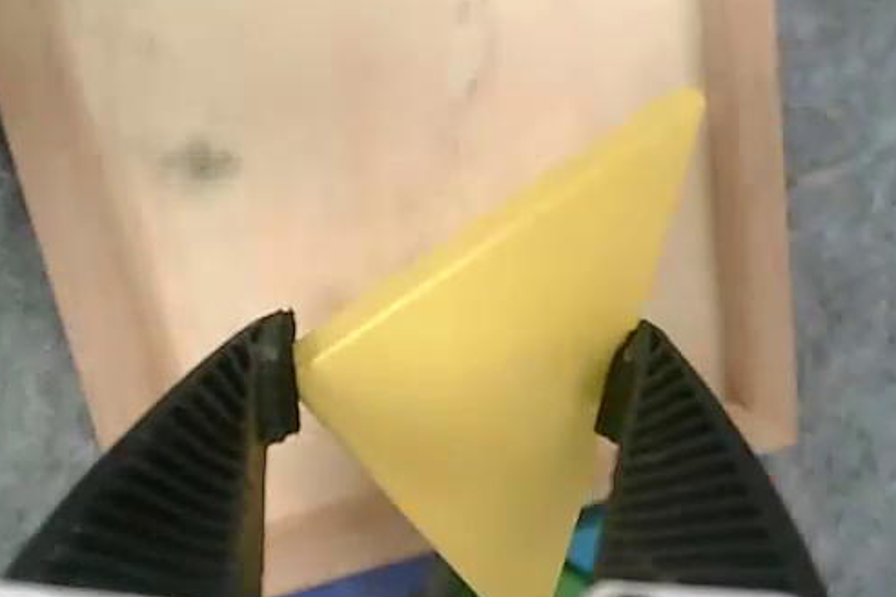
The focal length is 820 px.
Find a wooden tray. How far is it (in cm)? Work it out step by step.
Location: (286, 35)
Edge pixels: (12, 145), (775, 104)
Apparent size = sqrt((775 - 12)^2 + (145 - 104)^2) = 764 px
Actual size ≈ 13.9 cm
Depth = focal length * actual size / apparent size = 820 * 13.9 / 764 = 14.9 cm
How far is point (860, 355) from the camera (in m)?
0.184
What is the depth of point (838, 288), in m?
0.179
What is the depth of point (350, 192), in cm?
14.8
